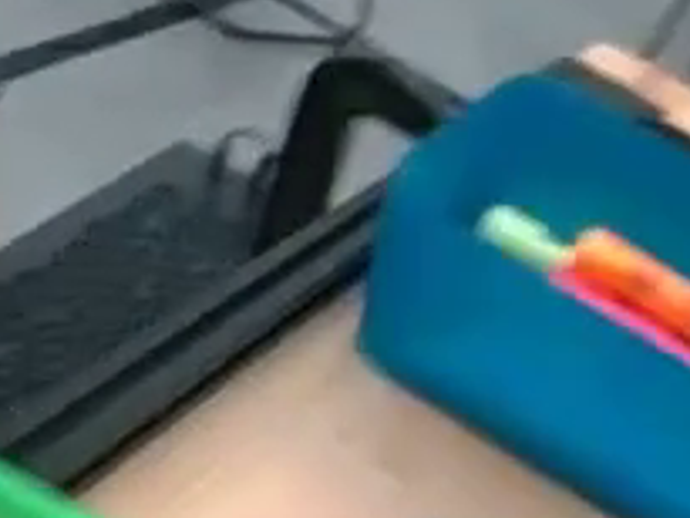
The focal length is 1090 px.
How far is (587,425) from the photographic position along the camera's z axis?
32.0 cm

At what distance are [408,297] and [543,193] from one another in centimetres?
10.0

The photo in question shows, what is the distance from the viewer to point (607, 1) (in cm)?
279.9

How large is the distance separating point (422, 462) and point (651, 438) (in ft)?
0.221

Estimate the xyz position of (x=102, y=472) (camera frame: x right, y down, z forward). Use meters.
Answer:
(-0.062, 0.055, 0.277)

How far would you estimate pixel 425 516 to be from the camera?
29.7 cm

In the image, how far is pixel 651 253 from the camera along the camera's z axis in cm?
39.1

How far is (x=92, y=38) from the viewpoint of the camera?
210.1 cm

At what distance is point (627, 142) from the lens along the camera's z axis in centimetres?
39.1

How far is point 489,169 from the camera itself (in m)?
0.370

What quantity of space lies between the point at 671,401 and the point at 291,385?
0.362 ft

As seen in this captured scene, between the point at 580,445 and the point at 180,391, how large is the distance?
118mm

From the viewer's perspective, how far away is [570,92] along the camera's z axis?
389 mm

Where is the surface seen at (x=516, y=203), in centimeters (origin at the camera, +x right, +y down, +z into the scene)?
(6.4, -2.0, 40.7)

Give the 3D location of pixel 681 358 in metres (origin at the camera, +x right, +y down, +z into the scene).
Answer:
(0.093, 0.027, 0.295)

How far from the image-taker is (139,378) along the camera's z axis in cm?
29.2
